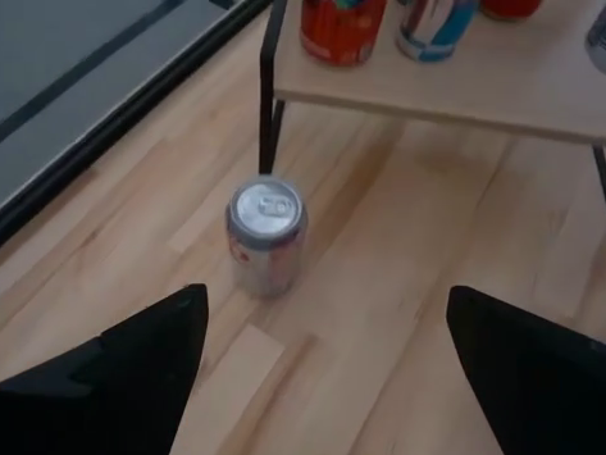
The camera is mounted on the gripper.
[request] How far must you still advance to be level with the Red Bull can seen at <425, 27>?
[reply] 27 centimeters
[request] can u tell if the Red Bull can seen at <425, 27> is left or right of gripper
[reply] Right
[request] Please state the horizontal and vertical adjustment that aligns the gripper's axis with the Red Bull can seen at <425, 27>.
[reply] Right 9 centimeters, then up 10 centimeters
